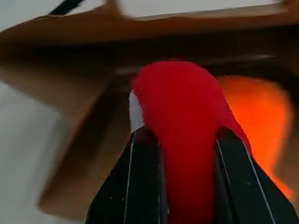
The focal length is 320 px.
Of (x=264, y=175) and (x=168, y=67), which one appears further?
(x=168, y=67)

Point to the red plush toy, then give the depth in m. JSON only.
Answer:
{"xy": [180, 148], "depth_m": 0.073}

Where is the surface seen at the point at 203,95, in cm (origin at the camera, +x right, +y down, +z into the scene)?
(1.5, -0.5, 8.7)

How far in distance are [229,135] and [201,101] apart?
0.013 metres

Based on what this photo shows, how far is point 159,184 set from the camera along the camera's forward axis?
0.063 metres

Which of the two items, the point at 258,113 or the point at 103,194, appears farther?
the point at 258,113

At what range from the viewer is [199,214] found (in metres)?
0.068

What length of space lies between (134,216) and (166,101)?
35 mm

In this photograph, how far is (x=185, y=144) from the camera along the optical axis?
0.240 ft

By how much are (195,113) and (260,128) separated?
0.113 metres

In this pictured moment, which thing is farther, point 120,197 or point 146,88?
point 146,88

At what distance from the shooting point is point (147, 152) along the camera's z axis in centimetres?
7.0

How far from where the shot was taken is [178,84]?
0.298ft

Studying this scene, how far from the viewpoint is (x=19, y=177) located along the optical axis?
23.0cm

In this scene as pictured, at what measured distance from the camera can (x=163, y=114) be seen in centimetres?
8.1

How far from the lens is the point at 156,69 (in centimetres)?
10.0

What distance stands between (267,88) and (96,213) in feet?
0.555

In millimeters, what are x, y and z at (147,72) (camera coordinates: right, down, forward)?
(-1, -13, 101)
